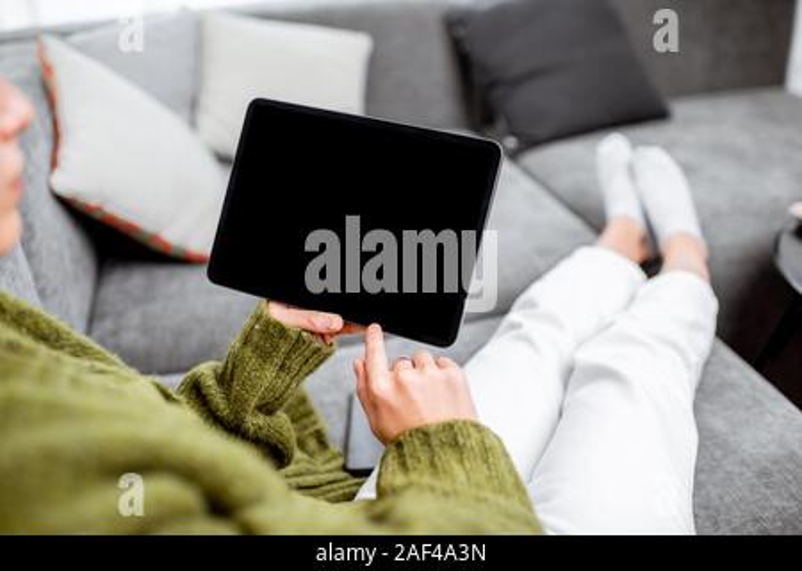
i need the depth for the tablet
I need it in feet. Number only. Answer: 4.4
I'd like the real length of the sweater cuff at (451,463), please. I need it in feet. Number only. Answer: 0.4
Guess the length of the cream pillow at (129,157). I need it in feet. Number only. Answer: 1.3
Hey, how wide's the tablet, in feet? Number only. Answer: 1.0
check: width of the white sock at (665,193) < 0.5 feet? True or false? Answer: true
